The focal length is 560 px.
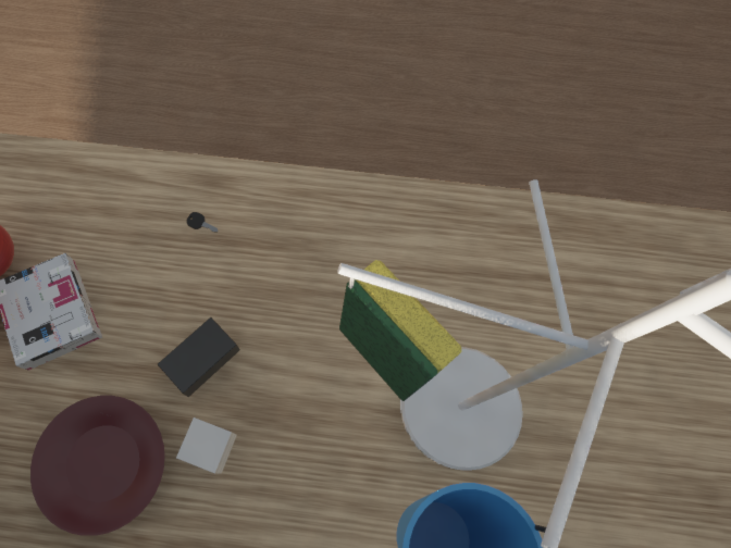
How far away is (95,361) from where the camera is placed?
646 mm

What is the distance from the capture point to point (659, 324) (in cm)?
28.4

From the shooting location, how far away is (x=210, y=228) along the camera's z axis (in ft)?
2.333

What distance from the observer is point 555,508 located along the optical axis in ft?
0.892

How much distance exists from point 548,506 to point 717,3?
6.447ft

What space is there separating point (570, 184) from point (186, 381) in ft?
4.463

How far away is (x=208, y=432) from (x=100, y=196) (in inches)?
13.86

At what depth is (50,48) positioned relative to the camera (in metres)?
1.679

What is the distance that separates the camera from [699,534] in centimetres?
64.4

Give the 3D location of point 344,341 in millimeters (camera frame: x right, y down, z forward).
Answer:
(-27, 83, 680)

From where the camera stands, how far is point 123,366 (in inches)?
25.45

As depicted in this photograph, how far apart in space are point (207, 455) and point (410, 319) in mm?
357

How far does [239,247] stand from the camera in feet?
2.328

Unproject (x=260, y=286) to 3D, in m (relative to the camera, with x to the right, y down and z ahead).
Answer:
(-0.132, 0.016, 0.695)

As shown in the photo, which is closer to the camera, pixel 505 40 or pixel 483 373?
pixel 483 373
